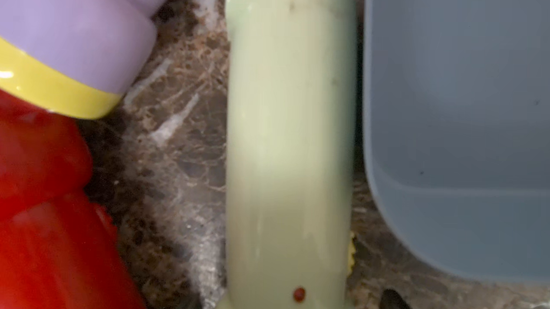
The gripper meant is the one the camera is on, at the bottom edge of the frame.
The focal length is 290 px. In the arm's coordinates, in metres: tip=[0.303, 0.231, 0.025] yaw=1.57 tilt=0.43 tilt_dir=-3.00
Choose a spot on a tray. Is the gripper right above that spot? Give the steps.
Tray: at (527, 63)
Where the gripper would land: (293, 283)
Gap right in the image ~ 0.078 m
Gap up in the image ~ 0.076 m
Image right, in the arm's axes = (cos(yaw), sin(yaw)) = (cos(1.57), sin(1.57)) = (0.001, 1.000)
Image up, in the arm's axes = (-sin(yaw), cos(yaw)) = (-1.000, 0.001)
Move = gap right * image right + gap up * image up = 0.078 * (0.001, 1.000) + 0.076 * (-1.000, 0.001) = (-0.076, 0.078) m
Target = tip + move = (0.303, 0.231) + (-0.076, 0.078) = (0.227, 0.309) m
Length of the move = sqrt((-0.076)**2 + 0.078**2) = 0.109 m
Lined up (within 0.02 m)? 0.109 >= 0.02, so no
